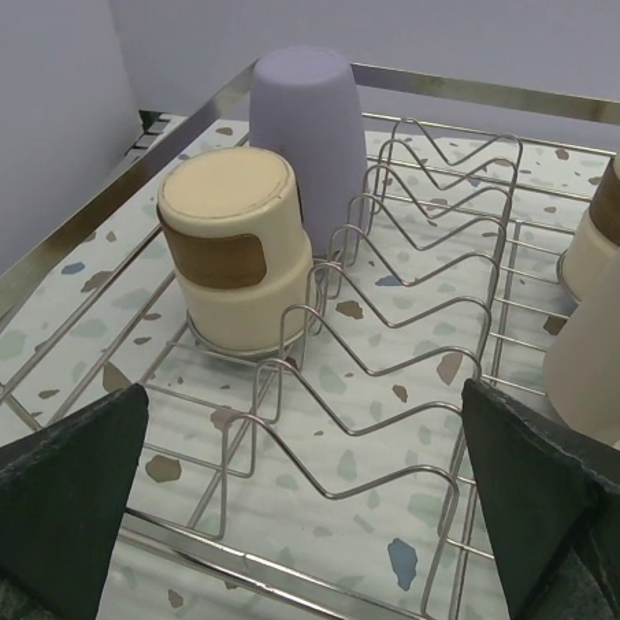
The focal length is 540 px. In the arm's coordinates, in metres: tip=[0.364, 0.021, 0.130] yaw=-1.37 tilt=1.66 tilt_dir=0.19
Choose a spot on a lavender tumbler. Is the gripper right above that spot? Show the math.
Lavender tumbler: at (307, 118)
Spot straight below the gripper: (319, 566)
Offset right in the picture ≈ -0.005 m
Offset up in the picture ≈ 0.183 m
Picture right, in the arm's axes = (cos(yaw), sin(yaw)) = (cos(-1.37), sin(-1.37)) = (0.199, -0.980)
Picture up, in the arm's axes = (-sin(yaw), cos(yaw)) = (0.980, 0.199)
Move = offset right · picture right + offset up · picture up = -0.005 · (0.199, -0.980) + 0.183 · (0.980, 0.199) = (0.178, 0.041) m
Target = tip + move = (0.364, 0.021) + (0.178, 0.041) = (0.542, 0.062) m
Length of the move = √(0.178² + 0.041²) = 0.183 m
Lined up (within 0.02 m)? 0.183 ≥ 0.02, so no
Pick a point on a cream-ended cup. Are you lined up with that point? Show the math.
Cream-ended cup: at (227, 205)
Spot straight below the gripper: (319, 566)
Offset right in the picture ≈ -0.038 m
Offset up in the picture ≈ 0.111 m
Picture right, in the arm's axes = (cos(yaw), sin(yaw)) = (cos(-1.37), sin(-1.37)) = (0.199, -0.980)
Picture up, in the arm's axes = (-sin(yaw), cos(yaw)) = (0.980, 0.199)
Move = offset right · picture right + offset up · picture up = -0.038 · (0.199, -0.980) + 0.111 · (0.980, 0.199) = (0.101, 0.059) m
Target = tip + move = (0.364, 0.021) + (0.101, 0.059) = (0.465, 0.080) m
Length of the move = √(0.101² + 0.059²) = 0.117 m
Lined up (within 0.02 m)? 0.117 ≥ 0.02, so no
